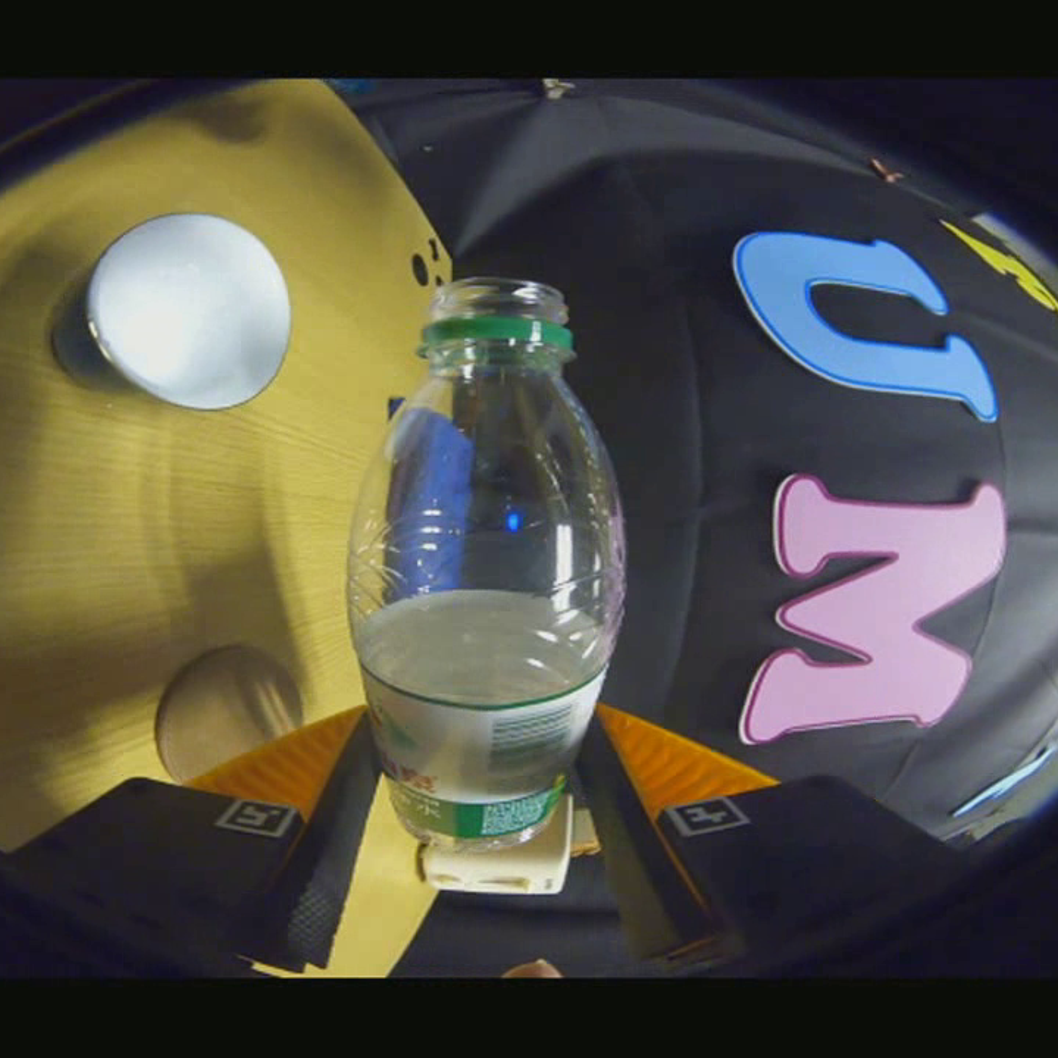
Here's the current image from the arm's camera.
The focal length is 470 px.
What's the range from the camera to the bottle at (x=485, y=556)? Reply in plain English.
Seen from the camera, the bottle at (x=485, y=556) lies at a depth of 0.090m.
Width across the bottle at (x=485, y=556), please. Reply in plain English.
A grasp on the bottle at (x=485, y=556) requires a jaw opening of about 0.060m.
